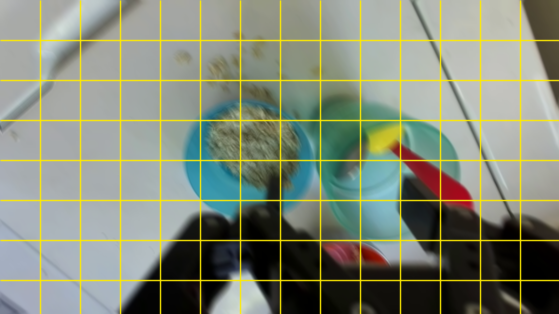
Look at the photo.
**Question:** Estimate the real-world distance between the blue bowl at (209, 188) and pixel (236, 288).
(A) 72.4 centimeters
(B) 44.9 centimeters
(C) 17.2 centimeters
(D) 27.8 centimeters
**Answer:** C

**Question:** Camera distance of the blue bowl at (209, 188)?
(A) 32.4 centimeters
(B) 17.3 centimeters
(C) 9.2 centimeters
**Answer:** A

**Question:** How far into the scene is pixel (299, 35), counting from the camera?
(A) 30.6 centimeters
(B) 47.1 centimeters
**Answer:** A

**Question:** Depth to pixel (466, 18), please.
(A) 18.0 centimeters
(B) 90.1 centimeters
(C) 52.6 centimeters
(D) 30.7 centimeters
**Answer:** D

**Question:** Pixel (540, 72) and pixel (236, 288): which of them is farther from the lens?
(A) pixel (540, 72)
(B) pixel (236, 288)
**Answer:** B

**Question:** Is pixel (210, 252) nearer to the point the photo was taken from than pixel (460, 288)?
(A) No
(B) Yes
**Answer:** A

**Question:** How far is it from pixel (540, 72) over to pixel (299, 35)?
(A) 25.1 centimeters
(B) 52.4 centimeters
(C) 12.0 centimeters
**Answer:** A

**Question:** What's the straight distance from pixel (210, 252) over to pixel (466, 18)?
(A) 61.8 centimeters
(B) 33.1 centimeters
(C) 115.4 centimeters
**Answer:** B

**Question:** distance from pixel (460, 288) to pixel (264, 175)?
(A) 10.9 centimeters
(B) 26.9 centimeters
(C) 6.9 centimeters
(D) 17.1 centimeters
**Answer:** B

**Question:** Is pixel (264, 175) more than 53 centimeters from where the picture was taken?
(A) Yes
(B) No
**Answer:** B

